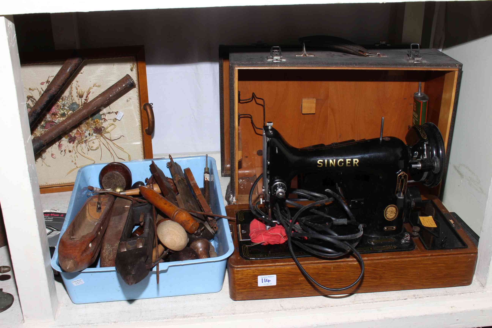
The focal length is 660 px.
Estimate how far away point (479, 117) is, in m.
1.447
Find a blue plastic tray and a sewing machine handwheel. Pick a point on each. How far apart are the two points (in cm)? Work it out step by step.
Blue plastic tray: pixel (169, 271), depth ≈ 129.0 cm
Sewing machine handwheel: pixel (433, 153), depth ≈ 129.9 cm
Difference in the image plane ≈ 56.5 cm
Depth difference = 129.9 − 129.0 = 0.9 cm
Total distance = √(difference in the image plane² + depth difference²) = √(56.5² + 0.9²) = 56.5 cm
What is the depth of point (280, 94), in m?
1.681
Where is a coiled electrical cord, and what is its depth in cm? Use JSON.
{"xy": [315, 230], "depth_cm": 135.1}
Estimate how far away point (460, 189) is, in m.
1.563
